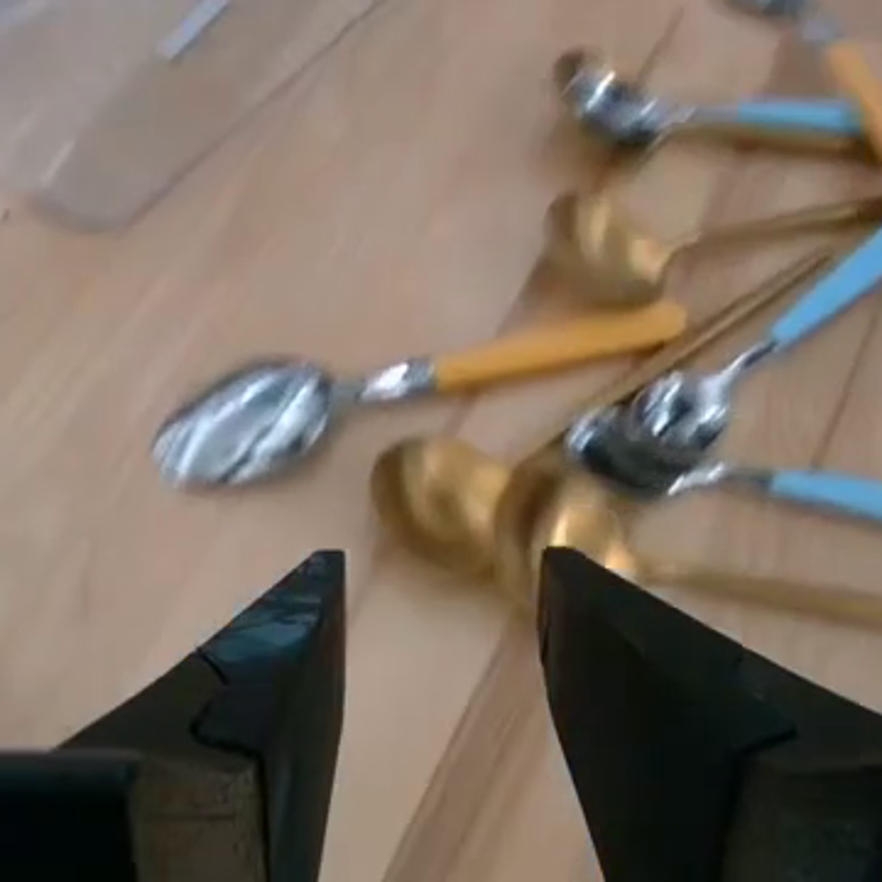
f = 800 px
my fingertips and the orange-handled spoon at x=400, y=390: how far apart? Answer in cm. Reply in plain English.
It's 17.0 cm.
